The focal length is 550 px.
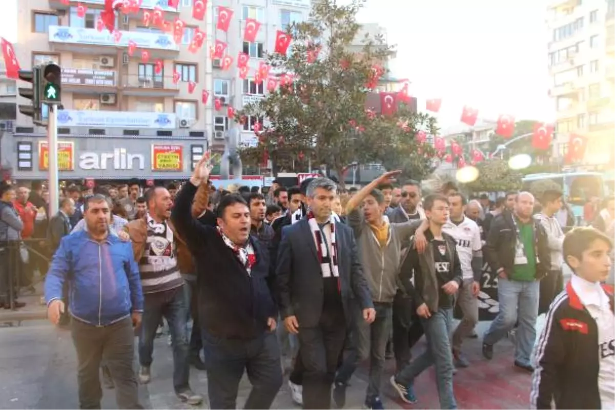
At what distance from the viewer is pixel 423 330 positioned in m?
5.49

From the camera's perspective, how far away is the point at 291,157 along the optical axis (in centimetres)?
1686

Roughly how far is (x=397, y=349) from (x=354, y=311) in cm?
100

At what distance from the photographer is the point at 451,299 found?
4973mm

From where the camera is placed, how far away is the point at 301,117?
16000 mm

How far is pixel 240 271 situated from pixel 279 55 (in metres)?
13.8

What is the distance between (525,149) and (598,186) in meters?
30.8

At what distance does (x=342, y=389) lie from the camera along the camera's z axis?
16.6ft

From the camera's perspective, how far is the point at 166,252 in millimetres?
5461

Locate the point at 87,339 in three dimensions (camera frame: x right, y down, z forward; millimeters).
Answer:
(-1660, 1015, 4180)

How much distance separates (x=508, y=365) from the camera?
248 inches

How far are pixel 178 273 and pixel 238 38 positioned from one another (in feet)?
126

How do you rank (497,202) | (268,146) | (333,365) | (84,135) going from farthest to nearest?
1. (84,135)
2. (268,146)
3. (497,202)
4. (333,365)

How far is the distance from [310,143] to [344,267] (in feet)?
40.7

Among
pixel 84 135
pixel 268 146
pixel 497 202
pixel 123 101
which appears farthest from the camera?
pixel 123 101

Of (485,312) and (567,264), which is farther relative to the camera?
(485,312)

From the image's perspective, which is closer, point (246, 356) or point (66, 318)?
point (246, 356)

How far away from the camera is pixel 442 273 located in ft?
16.5

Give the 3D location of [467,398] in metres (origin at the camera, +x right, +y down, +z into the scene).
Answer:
(1.53, 1.84, 5.29)

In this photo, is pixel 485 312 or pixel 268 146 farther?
pixel 268 146

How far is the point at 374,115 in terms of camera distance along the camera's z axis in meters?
16.9

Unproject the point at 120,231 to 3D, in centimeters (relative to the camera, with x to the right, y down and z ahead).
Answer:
(-183, 26, 540)

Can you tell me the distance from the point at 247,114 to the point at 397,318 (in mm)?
13082
